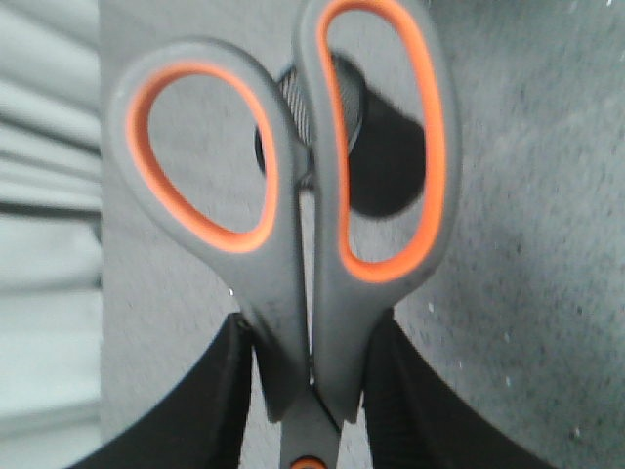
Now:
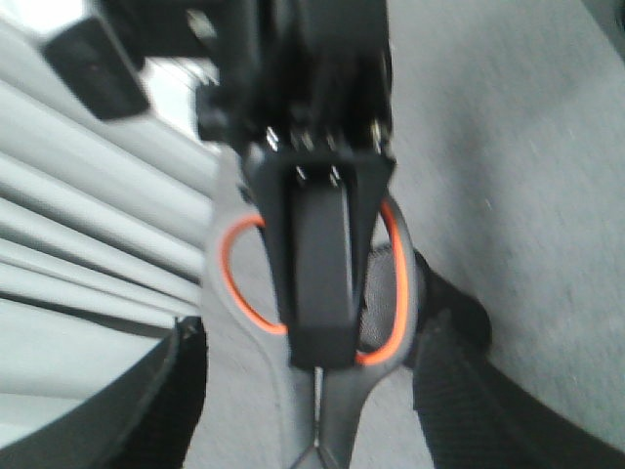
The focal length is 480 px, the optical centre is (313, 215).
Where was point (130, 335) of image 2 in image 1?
[27, 221]
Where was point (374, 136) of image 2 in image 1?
moved
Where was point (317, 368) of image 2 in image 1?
moved
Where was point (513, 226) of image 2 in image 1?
[454, 25]
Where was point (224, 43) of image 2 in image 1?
moved
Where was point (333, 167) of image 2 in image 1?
moved
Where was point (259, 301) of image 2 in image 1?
[171, 163]
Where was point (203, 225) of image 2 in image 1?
[93, 86]
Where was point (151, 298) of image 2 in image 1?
[43, 176]
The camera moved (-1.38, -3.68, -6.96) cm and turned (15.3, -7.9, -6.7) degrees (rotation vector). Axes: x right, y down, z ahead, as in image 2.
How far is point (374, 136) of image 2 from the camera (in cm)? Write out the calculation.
In image 1: it moved, so can't triangulate
Depth by eye ≈ 15.8 cm
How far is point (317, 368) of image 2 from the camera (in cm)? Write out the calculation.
In image 1: it moved, so can't triangulate
Depth by eye ≈ 18.1 cm
